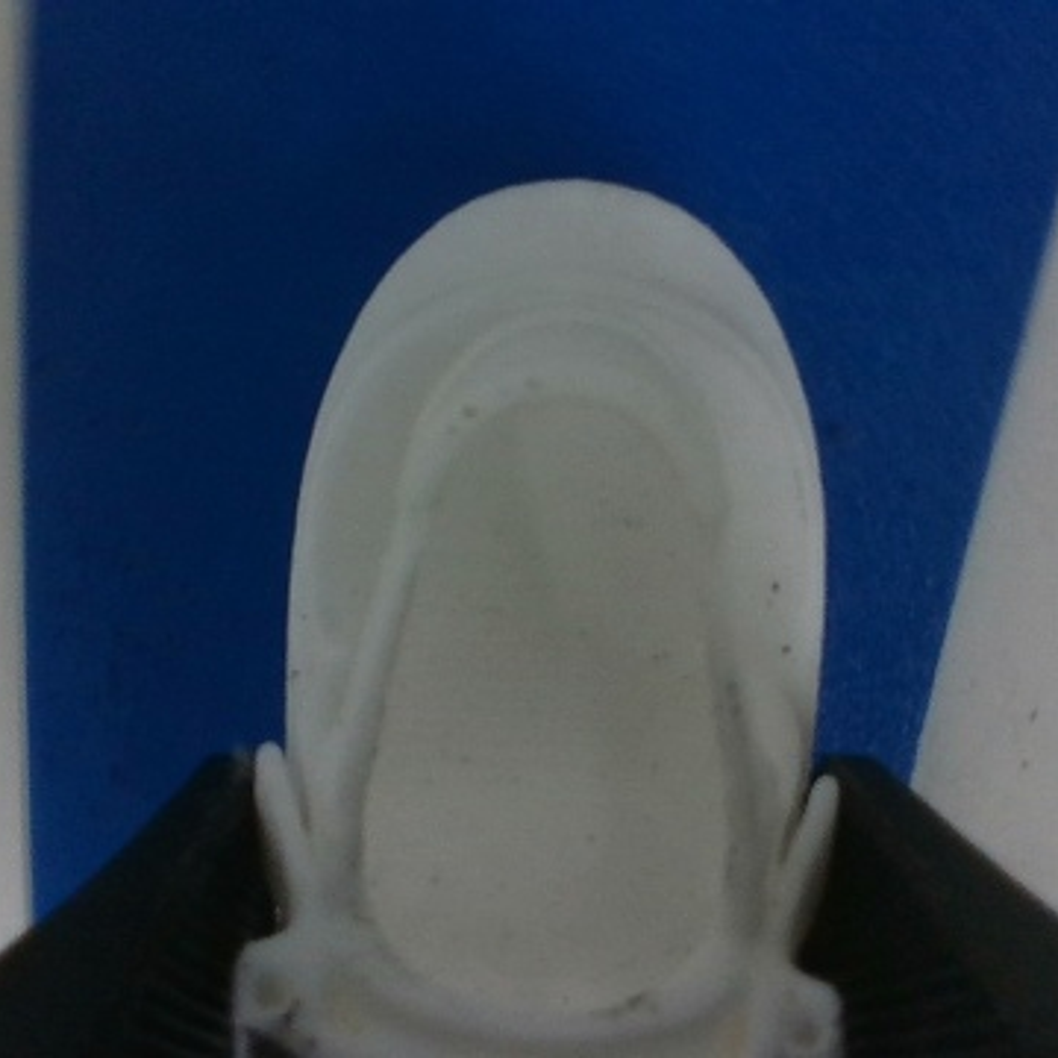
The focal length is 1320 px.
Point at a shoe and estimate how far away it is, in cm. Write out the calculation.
Pixel: (548, 833)
Edges: (292, 620), (821, 620)
Size in pixels = 821 - 292 = 529 px
Physical size ≈ 5.6 cm
Depth = focal length × physical size / size in pixels = 1320 × 5.6 / 529 = 14.0 cm
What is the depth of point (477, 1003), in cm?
12.7
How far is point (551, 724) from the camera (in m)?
0.140
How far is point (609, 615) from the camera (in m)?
0.138
